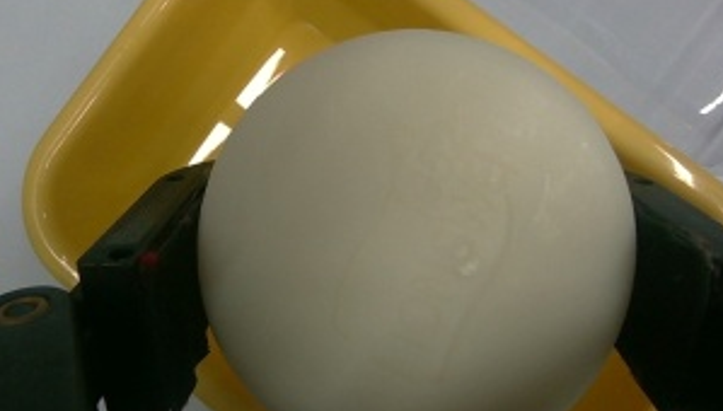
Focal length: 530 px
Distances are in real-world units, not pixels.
[INFO] distance point column 189, row 209 to point column 213, row 59: 55 mm
[INFO] sensor-to-point column 409, row 216 distance: 68 mm
[INFO] 3D distance between point column 42, row 117 and point column 673, row 230: 152 mm
[INFO] point column 673, row 230 observed depth: 75 mm
